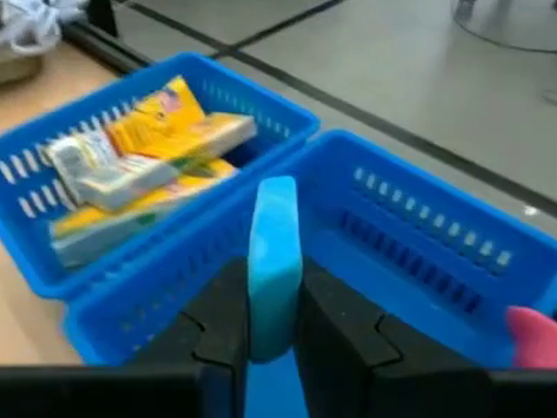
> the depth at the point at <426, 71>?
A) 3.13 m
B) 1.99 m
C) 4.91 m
B
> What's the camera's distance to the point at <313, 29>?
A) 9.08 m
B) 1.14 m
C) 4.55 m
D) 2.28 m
D
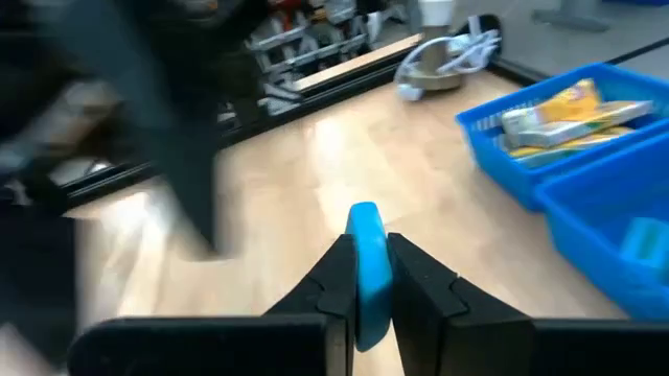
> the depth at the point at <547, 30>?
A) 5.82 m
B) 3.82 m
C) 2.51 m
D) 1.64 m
C
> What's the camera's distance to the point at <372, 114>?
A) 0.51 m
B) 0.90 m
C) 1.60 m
A
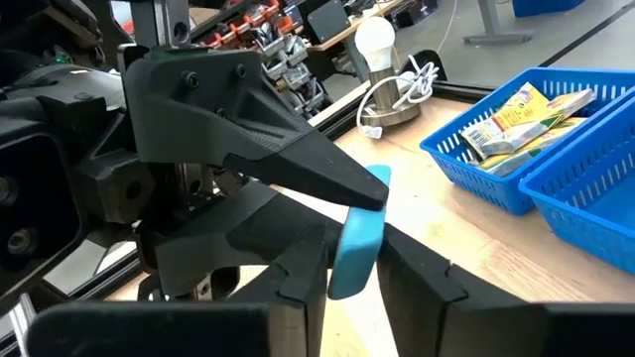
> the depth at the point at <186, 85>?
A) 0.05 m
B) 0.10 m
B
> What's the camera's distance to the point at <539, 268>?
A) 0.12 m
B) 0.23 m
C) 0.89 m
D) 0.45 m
B
